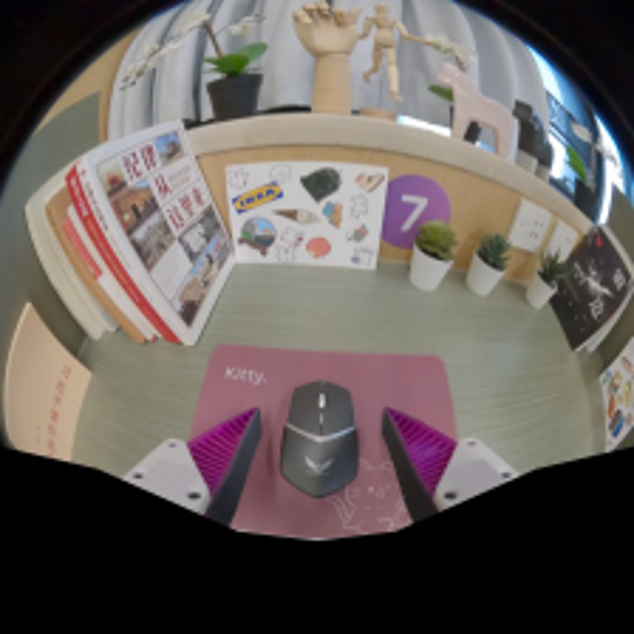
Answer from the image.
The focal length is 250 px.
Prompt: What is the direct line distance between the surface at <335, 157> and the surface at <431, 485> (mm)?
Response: 323 millimetres or so.

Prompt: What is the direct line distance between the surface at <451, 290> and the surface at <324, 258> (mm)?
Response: 200 millimetres or so.

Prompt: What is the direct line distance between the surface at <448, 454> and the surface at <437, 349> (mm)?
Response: 200 millimetres or so.

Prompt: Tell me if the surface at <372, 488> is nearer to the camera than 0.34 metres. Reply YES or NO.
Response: YES.

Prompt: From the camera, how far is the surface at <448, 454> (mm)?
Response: Roughly 89 millimetres.

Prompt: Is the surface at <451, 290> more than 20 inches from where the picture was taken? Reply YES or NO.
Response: NO.

